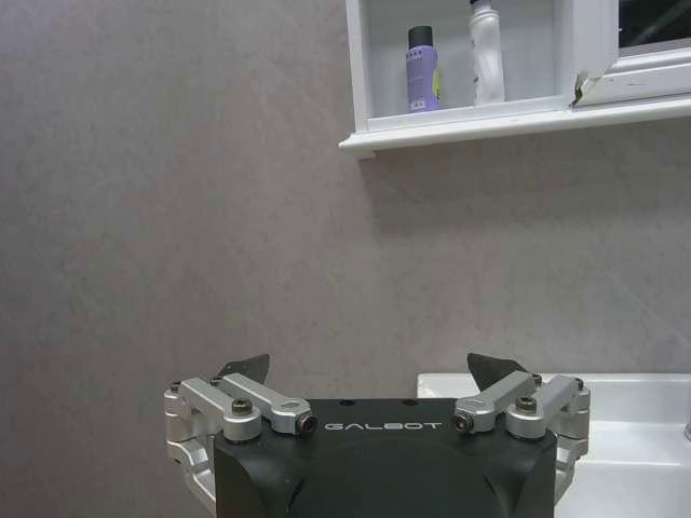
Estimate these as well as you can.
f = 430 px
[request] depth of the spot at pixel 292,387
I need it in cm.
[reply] ~78.0 centimeters
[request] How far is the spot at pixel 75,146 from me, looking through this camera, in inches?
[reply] ~31.1 inches
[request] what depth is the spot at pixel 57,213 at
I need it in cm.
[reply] ~81.9 centimeters
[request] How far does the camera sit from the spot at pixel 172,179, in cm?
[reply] ~76.2 centimeters
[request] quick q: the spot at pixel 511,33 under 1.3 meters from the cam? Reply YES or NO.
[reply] YES
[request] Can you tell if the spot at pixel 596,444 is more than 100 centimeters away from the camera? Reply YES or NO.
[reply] NO
